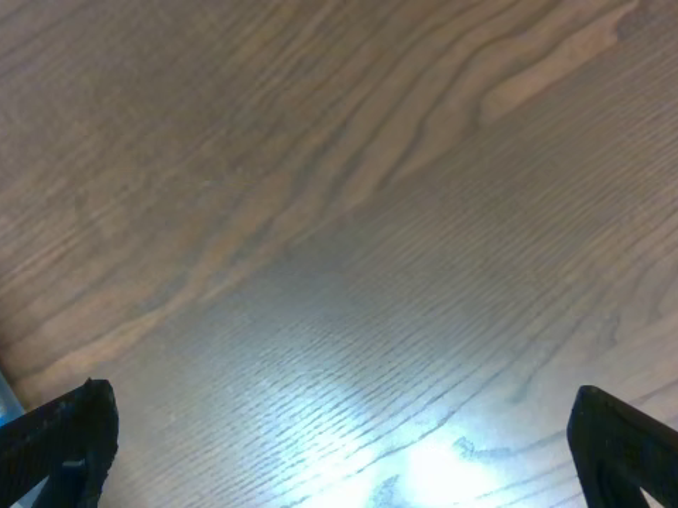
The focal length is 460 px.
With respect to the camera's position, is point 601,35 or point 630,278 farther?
point 630,278

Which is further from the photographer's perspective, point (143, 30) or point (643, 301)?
point (643, 301)

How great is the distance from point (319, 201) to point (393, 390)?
0.14 metres

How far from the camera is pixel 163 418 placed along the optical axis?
325mm

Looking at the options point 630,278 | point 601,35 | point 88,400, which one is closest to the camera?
point 88,400

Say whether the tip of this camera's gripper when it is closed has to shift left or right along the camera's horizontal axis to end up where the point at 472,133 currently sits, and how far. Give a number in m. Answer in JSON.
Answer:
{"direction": "right", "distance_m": 0.086}

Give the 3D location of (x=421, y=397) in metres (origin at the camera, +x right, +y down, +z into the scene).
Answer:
(0.058, 0.101, 0.322)

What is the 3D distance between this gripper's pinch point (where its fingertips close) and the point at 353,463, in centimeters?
26.2

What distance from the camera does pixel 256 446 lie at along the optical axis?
1.076 feet

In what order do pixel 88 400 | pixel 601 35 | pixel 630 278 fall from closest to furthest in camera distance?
pixel 88 400
pixel 601 35
pixel 630 278

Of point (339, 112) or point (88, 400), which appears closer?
point (88, 400)

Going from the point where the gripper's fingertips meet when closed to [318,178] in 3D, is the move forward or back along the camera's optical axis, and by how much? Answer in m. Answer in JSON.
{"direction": "forward", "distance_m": 0.205}

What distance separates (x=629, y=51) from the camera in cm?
28.7

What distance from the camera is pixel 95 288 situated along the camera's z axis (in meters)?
0.31

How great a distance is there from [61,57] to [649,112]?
37.9cm

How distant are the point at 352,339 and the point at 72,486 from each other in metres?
0.24

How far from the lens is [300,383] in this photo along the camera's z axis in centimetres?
32.1

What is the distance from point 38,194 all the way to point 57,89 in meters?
0.07

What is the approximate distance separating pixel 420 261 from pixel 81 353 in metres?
0.24

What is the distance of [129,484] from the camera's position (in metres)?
0.33

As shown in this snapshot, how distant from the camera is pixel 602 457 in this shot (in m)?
0.08

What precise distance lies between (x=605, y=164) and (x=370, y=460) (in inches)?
10.22

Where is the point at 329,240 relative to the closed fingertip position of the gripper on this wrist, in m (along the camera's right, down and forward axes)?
(-0.006, -0.043, 0.211)

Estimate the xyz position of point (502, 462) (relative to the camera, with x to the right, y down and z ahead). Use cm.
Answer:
(11.8, 15.1, 32.9)

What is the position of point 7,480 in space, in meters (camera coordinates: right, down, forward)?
(-0.048, 0.033, 0.066)

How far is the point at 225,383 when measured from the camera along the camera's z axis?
32.1 centimetres

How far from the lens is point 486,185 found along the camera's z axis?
0.985ft
